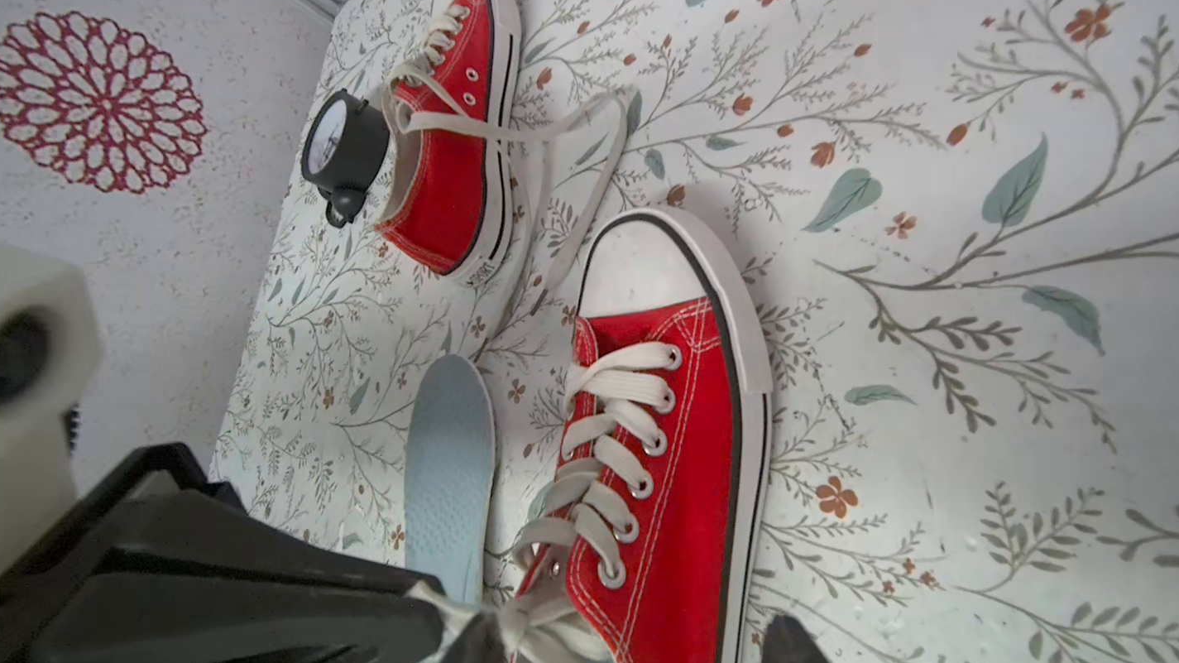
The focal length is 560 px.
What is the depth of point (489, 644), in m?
0.088
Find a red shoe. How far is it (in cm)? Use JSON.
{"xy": [631, 593], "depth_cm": 18.1}
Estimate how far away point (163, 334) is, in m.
0.622
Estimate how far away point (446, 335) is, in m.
0.391
